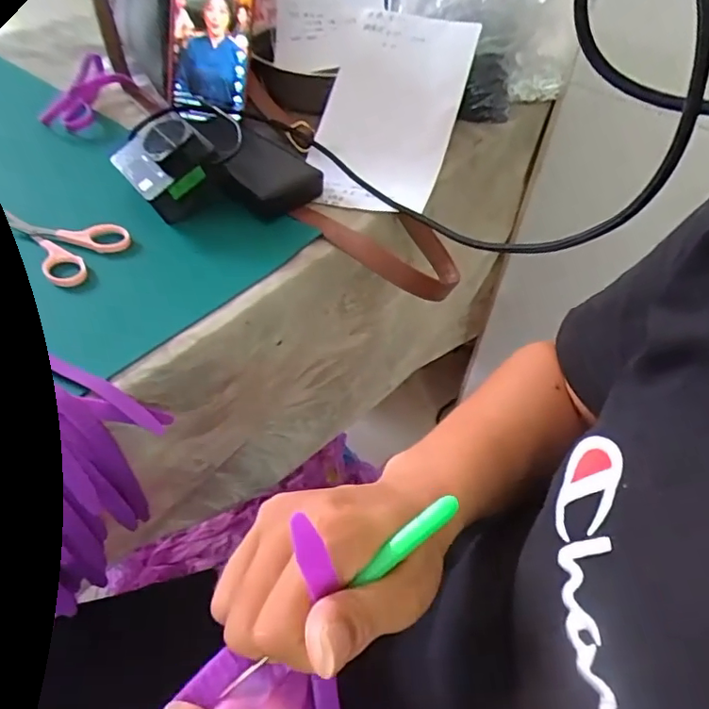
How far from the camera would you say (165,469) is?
40.2cm

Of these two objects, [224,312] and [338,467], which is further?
[338,467]

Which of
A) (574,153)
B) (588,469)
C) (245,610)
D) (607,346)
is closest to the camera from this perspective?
(245,610)

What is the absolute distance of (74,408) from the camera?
0.330 m

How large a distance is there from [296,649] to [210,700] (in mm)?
46

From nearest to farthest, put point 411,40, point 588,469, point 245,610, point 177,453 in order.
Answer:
point 245,610
point 588,469
point 177,453
point 411,40

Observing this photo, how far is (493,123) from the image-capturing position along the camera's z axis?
0.646m

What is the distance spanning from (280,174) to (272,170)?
0.035 feet

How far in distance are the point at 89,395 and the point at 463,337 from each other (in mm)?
837

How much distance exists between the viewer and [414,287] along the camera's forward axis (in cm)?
44.9

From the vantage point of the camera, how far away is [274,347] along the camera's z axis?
1.490 feet

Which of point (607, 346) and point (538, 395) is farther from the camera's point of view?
point (538, 395)

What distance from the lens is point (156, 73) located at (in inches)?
23.28

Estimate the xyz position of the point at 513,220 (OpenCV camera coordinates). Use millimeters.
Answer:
(231, -195, 798)

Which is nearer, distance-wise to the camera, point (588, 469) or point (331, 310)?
point (588, 469)

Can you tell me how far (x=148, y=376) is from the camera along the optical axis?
359mm

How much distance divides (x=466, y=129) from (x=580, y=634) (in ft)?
1.793

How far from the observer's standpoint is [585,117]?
0.679 meters

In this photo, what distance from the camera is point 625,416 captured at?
245mm

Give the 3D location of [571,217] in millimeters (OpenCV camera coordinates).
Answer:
(308, -194, 777)

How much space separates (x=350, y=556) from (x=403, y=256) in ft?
1.321

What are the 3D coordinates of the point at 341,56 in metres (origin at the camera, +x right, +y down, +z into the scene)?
(-0.014, -0.319, 0.585)

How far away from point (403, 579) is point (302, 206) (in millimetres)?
356
